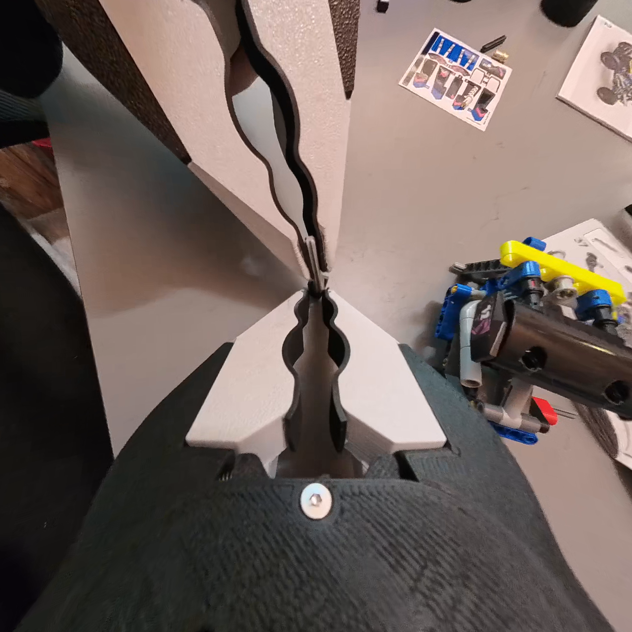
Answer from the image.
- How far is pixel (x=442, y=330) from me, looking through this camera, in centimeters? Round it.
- Looks like 15 cm.
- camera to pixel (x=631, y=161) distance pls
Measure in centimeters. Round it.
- Roughly 23 cm.
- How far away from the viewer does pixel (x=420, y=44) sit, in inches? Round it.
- It's about 9 in away.
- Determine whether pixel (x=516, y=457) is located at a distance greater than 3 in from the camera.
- yes
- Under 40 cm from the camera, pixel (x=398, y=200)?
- yes
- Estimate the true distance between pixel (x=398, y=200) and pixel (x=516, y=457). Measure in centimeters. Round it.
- About 17 cm apart.
